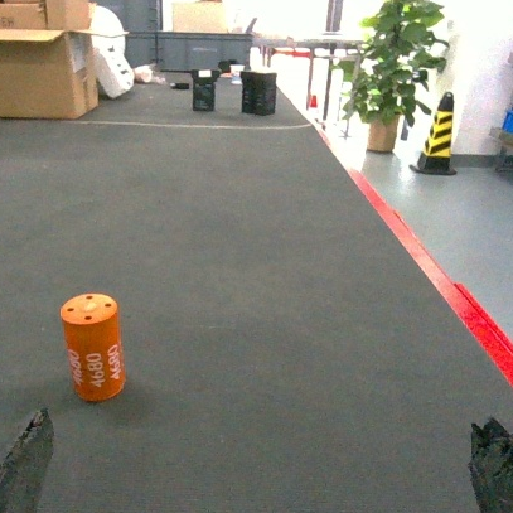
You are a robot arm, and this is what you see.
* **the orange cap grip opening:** 4.2 centimetres
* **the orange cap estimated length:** 8.9 centimetres
